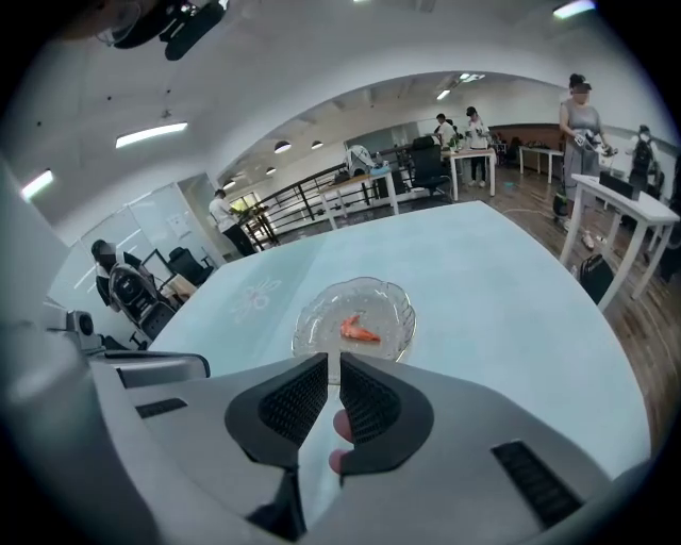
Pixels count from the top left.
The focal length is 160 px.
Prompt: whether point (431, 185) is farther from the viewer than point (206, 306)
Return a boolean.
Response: true

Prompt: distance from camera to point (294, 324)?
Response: 0.264 m

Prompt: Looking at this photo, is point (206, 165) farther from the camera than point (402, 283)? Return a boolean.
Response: true

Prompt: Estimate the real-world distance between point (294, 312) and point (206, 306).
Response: 0.414 m

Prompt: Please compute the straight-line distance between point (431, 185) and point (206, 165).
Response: 4.711 m

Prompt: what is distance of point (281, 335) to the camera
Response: 0.252 m

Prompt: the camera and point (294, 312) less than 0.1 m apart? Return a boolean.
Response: false

